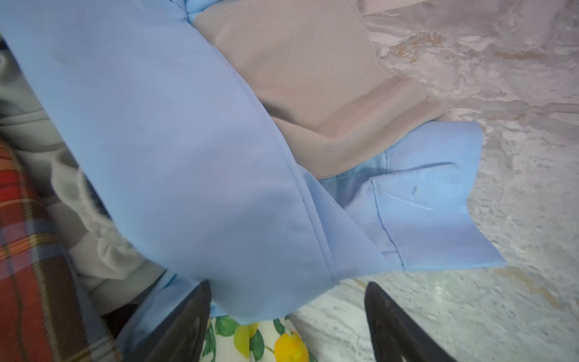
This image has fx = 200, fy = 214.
In the wrist camera image, pointing straight at the fabric located at (342, 107) requires the gripper to move up.
Relative to the end effector, the cloth located at (115, 273) falls on the left.
The lateral and vertical move bringing the gripper in line with the plaid garment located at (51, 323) is 10.3 centimetres left and 0.6 centimetres down.
